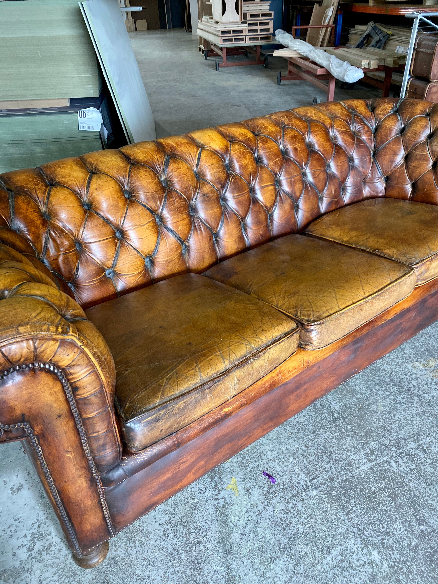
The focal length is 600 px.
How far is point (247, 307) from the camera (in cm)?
168.6
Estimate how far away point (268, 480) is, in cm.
170.0
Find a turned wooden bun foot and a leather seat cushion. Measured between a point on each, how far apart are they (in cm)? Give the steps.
Turned wooden bun foot: at (93, 556), depth: about 157.0 cm
Leather seat cushion: at (186, 351), depth: about 159.4 cm
Gap in the image plane: about 59.1 cm
Depth gap = 159.4 - 157.0 = 2.4 cm
Total distance = sqrt(gap in the image plane^2 + depth gap^2) = sqrt(59.1^2 + 2.4^2) = 59.1 cm
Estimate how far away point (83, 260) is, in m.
1.723
